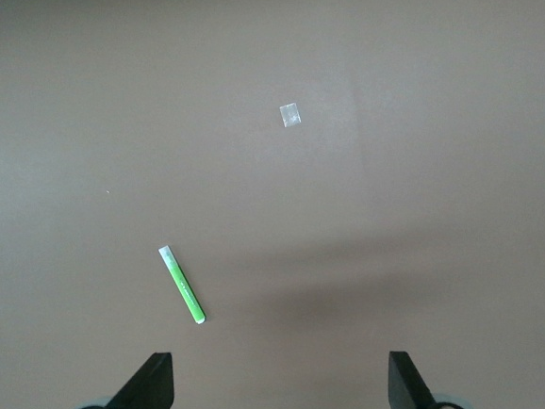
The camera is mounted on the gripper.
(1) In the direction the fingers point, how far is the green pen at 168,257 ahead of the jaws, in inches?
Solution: 15.5 in from the fingertips.
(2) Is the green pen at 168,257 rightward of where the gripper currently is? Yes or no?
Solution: no
